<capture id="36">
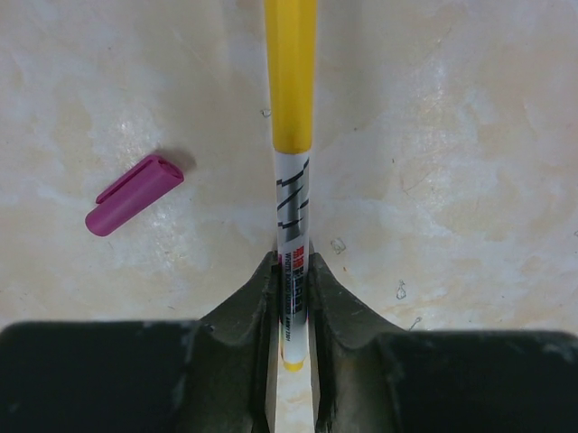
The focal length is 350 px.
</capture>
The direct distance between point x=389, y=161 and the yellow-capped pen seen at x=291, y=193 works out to 51 millimeters.
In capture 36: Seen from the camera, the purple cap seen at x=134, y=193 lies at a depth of 129 millimeters.
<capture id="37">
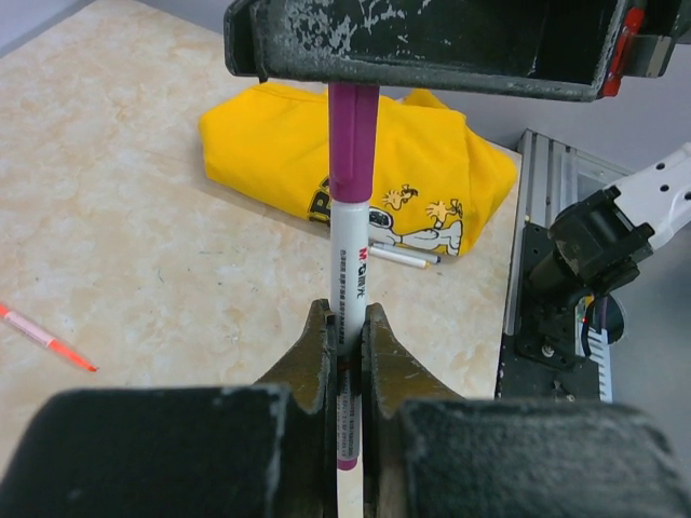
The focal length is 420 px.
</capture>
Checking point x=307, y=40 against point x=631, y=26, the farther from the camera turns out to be point x=631, y=26.
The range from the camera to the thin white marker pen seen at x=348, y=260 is 110 millimeters.
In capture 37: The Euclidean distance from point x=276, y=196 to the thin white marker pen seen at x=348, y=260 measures 378 millimeters.
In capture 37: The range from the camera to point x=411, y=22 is 83 millimeters.
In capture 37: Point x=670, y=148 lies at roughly 647 millimeters from the camera.
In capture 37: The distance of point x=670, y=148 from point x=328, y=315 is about 751 millimeters.
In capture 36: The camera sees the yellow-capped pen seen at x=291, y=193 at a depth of 101 millimeters.
